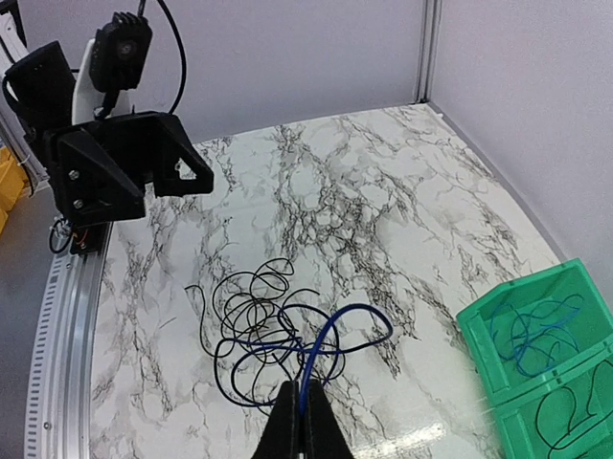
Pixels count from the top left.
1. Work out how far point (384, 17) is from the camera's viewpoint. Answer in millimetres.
Maybe 608 millimetres.
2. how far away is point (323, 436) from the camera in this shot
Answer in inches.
2.5 inches or so.
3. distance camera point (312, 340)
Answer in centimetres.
Point (312, 340) sits about 37.5 centimetres away.
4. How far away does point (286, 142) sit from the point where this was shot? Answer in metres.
About 0.643 metres from the camera.
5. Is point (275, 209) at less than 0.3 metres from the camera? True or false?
false
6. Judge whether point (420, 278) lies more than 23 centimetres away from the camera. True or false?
true
